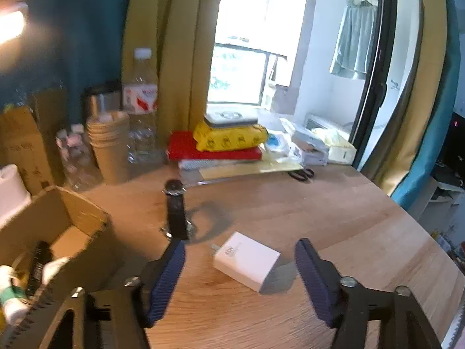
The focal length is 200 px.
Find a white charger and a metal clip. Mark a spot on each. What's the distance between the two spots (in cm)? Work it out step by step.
White charger: at (247, 261), depth ≈ 19.3 cm
Metal clip: at (176, 209), depth ≈ 21.4 cm
Difference across the image ≈ 9.1 cm
Depth difference = 21.4 - 19.3 = 2.1 cm
Total distance = sqrt(difference across the image^2 + depth difference^2) = sqrt(9.1^2 + 2.1^2) = 9.3 cm
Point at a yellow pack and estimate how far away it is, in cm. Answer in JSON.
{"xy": [230, 136], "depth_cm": 36.0}
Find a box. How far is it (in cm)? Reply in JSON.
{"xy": [78, 209], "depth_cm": 18.4}
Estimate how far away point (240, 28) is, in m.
1.618
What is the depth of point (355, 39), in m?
1.153
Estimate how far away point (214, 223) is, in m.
0.269
